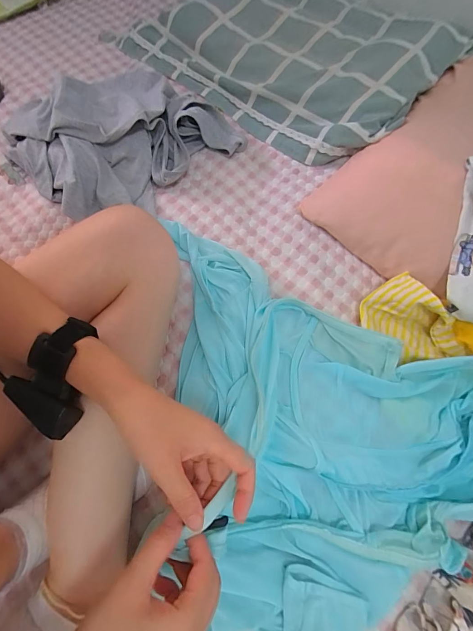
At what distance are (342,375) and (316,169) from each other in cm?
32.4

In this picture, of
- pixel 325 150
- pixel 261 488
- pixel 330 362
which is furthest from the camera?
pixel 325 150

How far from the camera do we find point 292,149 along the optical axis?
51.4 centimetres

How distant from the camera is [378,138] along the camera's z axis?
0.48m

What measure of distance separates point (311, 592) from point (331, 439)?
0.448 feet

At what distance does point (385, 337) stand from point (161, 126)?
43.1 centimetres

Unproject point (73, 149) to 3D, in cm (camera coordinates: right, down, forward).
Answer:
(-23.3, -23.7, 43.0)

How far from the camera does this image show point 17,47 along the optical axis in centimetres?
55.8

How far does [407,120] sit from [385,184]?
124mm

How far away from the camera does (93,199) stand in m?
0.44

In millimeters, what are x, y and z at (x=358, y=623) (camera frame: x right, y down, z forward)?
(109, 280, 322)

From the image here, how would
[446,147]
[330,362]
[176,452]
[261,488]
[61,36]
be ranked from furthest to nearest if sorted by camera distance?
1. [61,36]
2. [446,147]
3. [330,362]
4. [261,488]
5. [176,452]

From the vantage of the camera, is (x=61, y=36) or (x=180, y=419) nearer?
(x=180, y=419)

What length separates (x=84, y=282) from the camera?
1.015 ft

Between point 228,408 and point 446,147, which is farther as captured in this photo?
point 446,147

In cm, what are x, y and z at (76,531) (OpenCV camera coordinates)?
(-14.9, 19.7, 29.5)

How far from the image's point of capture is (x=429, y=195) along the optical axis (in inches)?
16.59

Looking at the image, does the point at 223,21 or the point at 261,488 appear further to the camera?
the point at 223,21

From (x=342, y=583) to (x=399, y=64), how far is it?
0.66 m

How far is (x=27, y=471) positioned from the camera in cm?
36.5

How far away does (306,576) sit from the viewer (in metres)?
0.33

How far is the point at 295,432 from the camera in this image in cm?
36.4

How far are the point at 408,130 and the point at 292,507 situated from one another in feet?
1.66
